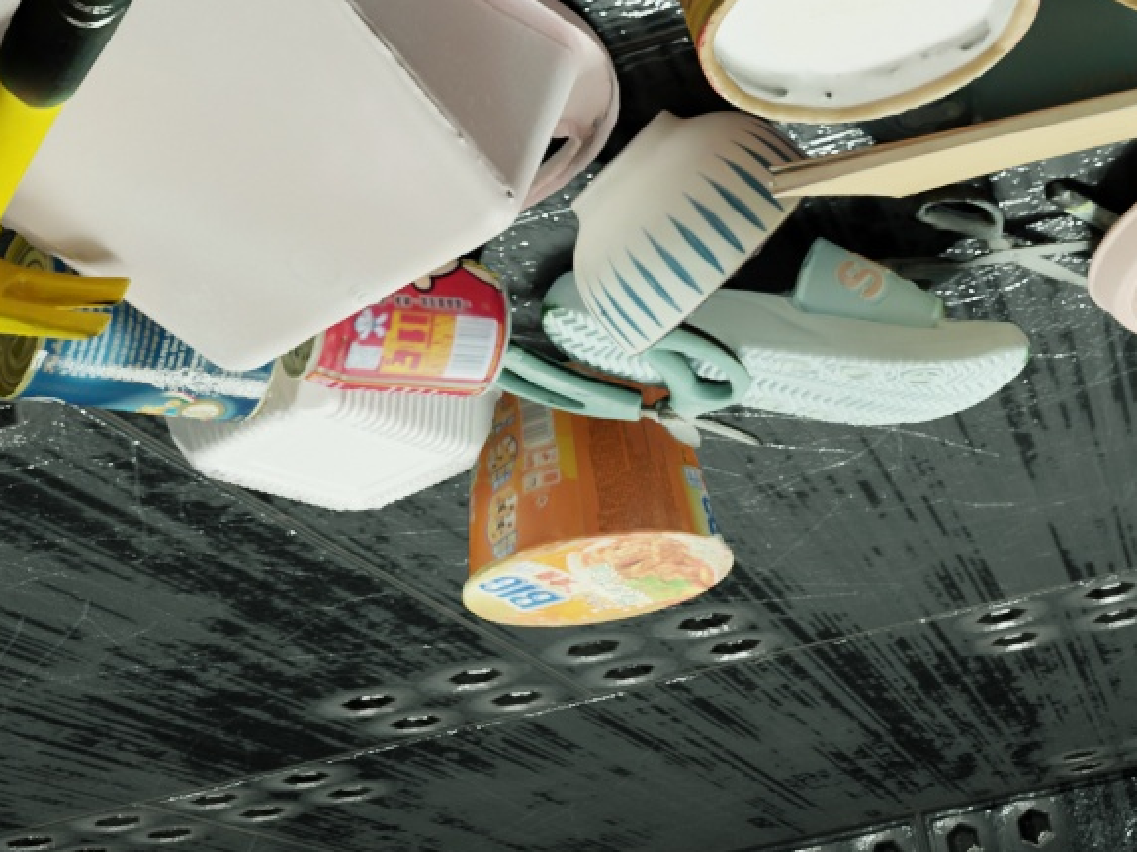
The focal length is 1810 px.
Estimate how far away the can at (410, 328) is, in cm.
85.2
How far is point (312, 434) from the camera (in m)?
0.917
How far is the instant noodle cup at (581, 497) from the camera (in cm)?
102.6
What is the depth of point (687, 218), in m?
0.744
